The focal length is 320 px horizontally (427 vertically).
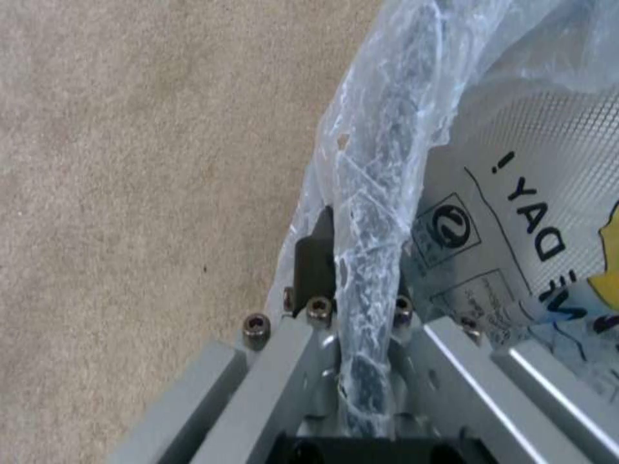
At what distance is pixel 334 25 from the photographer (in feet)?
1.234

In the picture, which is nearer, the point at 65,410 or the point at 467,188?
the point at 467,188

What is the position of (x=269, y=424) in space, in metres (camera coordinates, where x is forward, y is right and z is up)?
(0.070, -0.009, -0.032)

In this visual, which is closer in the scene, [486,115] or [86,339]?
[486,115]

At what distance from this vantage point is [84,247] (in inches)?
14.02

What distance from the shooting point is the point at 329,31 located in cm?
37.5

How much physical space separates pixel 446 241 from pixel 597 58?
0.118 meters

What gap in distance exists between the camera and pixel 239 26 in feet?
1.230

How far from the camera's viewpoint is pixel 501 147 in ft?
0.666

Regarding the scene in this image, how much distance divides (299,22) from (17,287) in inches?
15.68

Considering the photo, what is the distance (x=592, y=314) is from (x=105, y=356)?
1.454 ft

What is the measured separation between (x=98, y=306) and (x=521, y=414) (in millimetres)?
403

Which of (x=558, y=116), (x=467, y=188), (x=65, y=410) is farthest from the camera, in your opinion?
(x=65, y=410)

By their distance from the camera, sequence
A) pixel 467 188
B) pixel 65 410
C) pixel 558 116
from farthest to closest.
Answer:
pixel 65 410
pixel 467 188
pixel 558 116

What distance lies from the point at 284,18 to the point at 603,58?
1.011ft

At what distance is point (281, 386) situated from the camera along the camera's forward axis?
0.078 m

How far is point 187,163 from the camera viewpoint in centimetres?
36.3

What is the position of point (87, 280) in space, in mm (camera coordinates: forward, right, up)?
(354, -251, -41)

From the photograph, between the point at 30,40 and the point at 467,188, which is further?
the point at 30,40

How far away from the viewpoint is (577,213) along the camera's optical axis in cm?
19.7

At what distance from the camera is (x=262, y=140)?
1.200 feet

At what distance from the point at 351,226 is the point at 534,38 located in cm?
13.3

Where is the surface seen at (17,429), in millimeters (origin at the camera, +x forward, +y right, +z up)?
(344, -321, -163)
